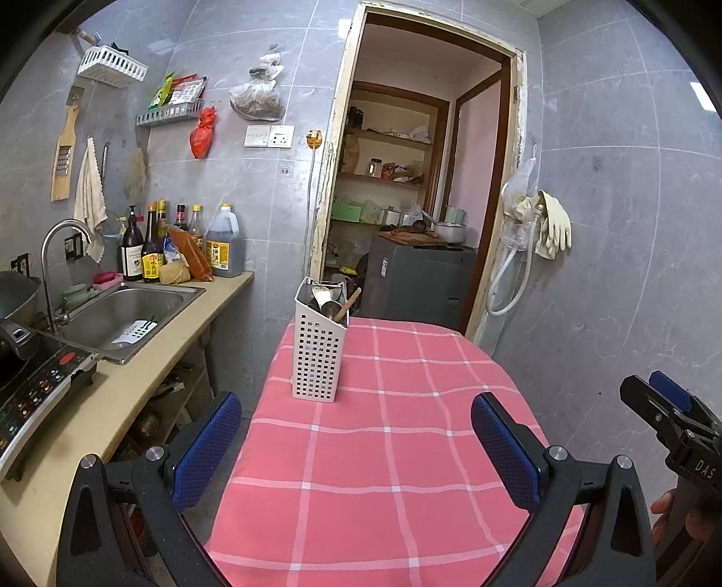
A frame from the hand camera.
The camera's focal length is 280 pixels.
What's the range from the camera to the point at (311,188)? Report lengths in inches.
34.5 inches
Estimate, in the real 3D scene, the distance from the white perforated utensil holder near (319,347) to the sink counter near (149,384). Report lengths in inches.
11.7 inches
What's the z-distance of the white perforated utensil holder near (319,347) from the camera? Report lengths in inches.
15.3 inches
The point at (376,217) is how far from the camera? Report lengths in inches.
84.3 inches
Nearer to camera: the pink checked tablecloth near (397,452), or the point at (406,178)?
The pink checked tablecloth near (397,452)
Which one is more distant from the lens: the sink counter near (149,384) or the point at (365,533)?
The sink counter near (149,384)
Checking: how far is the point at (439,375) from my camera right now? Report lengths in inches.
21.2 inches
